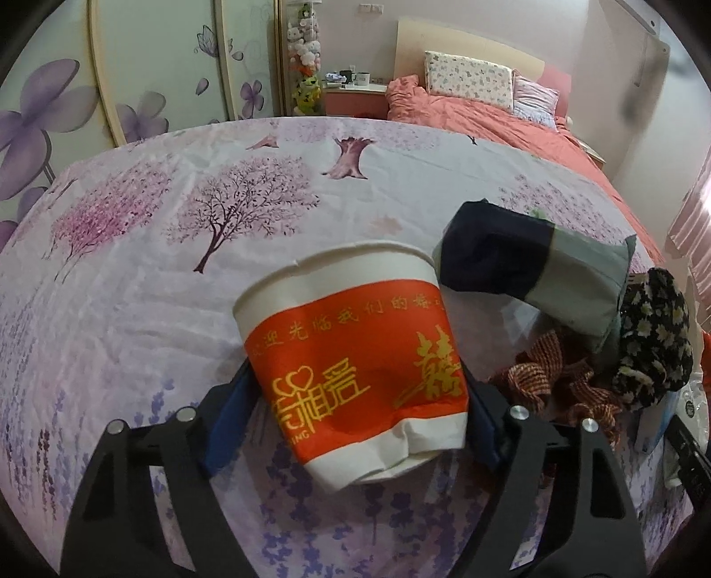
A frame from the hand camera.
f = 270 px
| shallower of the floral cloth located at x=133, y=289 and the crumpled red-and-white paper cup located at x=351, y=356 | crumpled red-and-white paper cup |
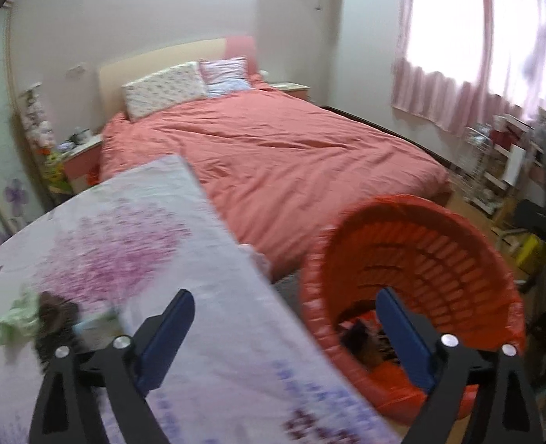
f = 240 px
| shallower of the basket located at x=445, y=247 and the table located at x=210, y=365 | table |
